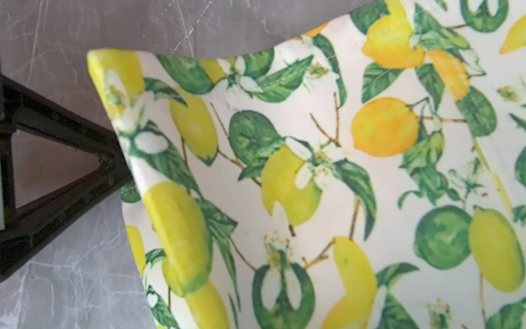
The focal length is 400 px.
Along the camera's viewing axis, the spot at column 319, row 294 is 13.9 cm out.
In terms of distance to the camera, between the spot at column 349, row 206 and the spot at column 126, row 275 the larger belongs to the spot at column 126, row 275.
Between the spot at column 487, row 206 and the spot at column 244, row 302, the greater distance from the camera belongs to the spot at column 487, row 206.
